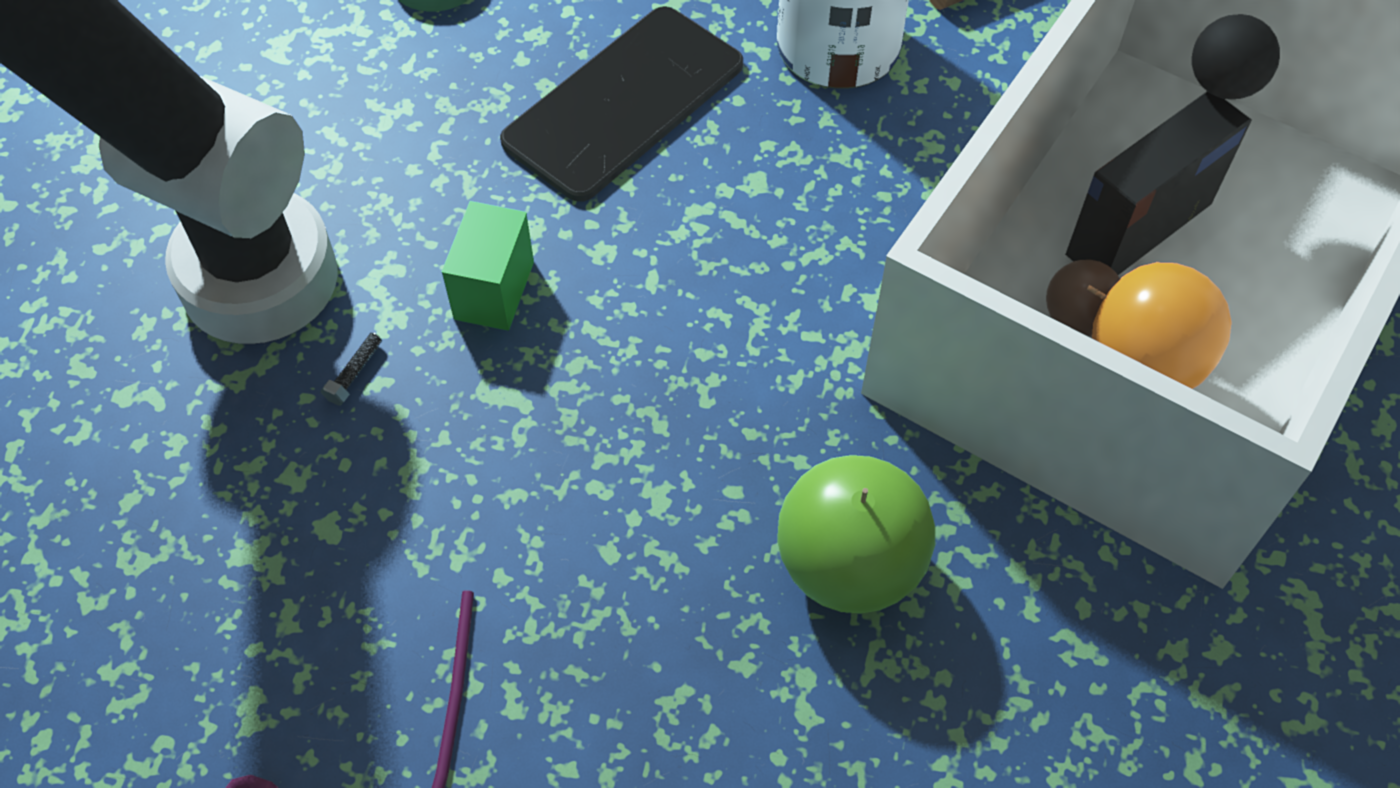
Prompt: Which of the bolt @ (x=351, y=370) or point (x=1198, y=478) is the shorter distance from the camera? Reply in plain English.
Response: It's point (x=1198, y=478).

Prompt: Camera distance of the box @ (x=1158, y=183)? Reply in plain English.
Response: 748mm or so.

Prompt: how far away is the block @ (x=488, y=265) from the bolt @ (x=351, y=370)
Reply in plain English.
Response: 89mm or so.

Prompt: What's the camera's distance to the ball @ (x=1075, y=294)? Reply in plain English.
Response: The ball @ (x=1075, y=294) sits about 758mm away.

